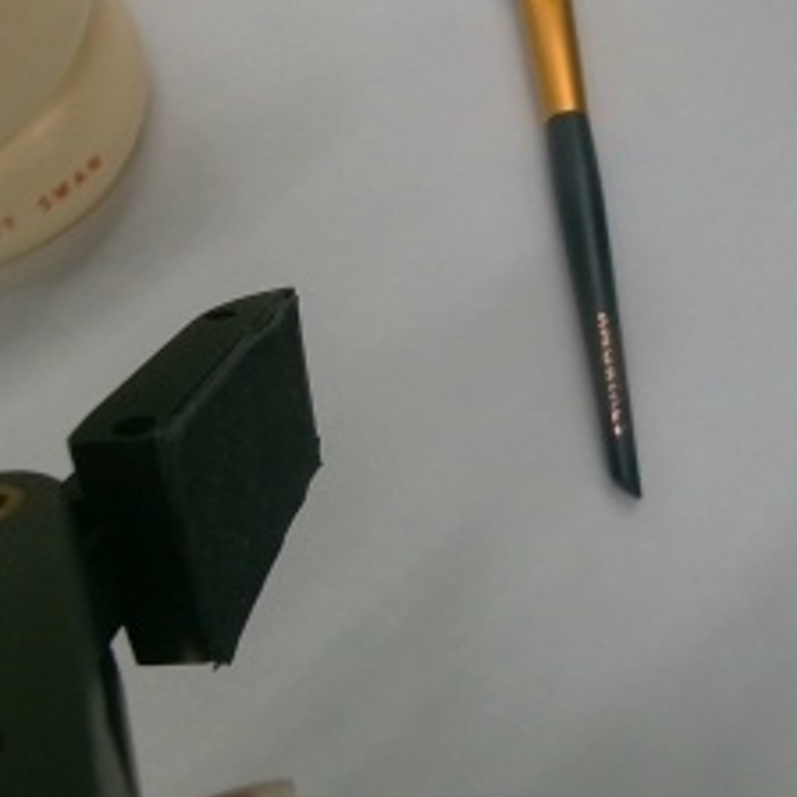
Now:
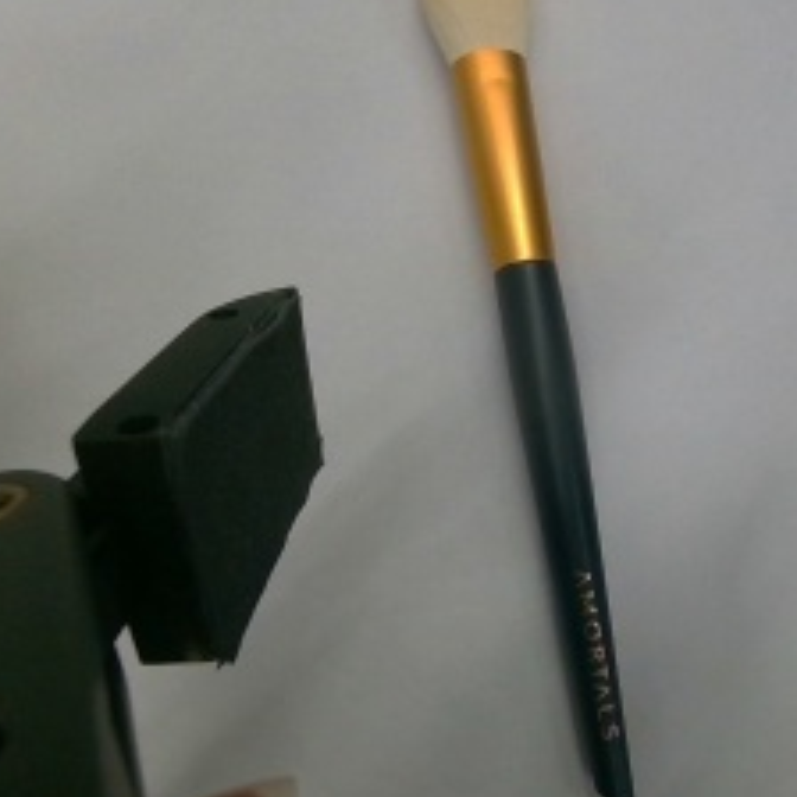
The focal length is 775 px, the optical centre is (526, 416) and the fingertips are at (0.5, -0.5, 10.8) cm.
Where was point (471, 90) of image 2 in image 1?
[531, 3]
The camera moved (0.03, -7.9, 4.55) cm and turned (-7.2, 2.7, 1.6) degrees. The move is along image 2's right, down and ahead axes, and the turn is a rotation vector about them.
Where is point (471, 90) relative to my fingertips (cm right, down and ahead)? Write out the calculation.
Same point in image 1: (531, 3)
Lens distortion: small
Without the rotation = (531, 3) rotated by (7.2, -2.7, -1.6) degrees = (479, -132)
Shift in y = -132 - 90 = -222 px
Pixels from centre = -132 - 416 = -548 px
Depth = (focal length * move down - pixels from centre * move ahead) / shift = (775 * (-7.9) - (-548) * 4.55) / (-222) = (-6122.5 - (-2493.4)) / (-222) = -3629.1 / (-222) = 16.3 cm
Right of the camera = (x - centre x) * depth / focal length = (471 - 526) * 16.3 / 775 = -1.2 cm
Down from the camera = (y - centre y) * depth / focal length = (90 - 416) * 16.3 / 775 = -6.9 cm
From the fingertips = (right, down, depth) - fingertips = (-1.2, -6.9, 16.3) - (0.5, -0.5, 10.8) = (-1.7, -6.4, 5.5) cm
Between the fingers? no
